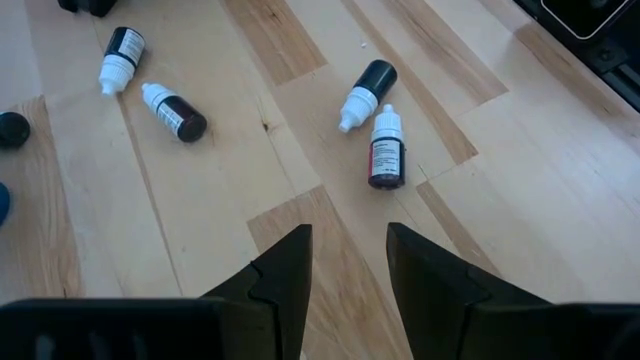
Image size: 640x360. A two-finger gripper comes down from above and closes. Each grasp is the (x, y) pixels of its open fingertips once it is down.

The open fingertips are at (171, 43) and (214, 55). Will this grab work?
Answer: No

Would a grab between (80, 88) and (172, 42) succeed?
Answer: Yes

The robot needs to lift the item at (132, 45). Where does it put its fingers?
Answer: [[99, 67], [154, 71]]

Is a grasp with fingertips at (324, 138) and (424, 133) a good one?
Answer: No

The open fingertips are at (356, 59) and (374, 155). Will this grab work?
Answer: No

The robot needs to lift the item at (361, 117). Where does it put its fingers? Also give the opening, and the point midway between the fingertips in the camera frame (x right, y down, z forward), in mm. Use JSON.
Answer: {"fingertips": [[321, 107], [415, 98]], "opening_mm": 57, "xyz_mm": [28, -48, 195]}

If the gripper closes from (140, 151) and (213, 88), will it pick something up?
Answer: Yes

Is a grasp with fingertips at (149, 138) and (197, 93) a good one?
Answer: Yes

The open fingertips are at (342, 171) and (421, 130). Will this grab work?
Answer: Yes

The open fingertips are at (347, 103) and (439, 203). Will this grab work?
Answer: No

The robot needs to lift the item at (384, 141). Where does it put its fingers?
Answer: [[357, 150], [412, 152]]

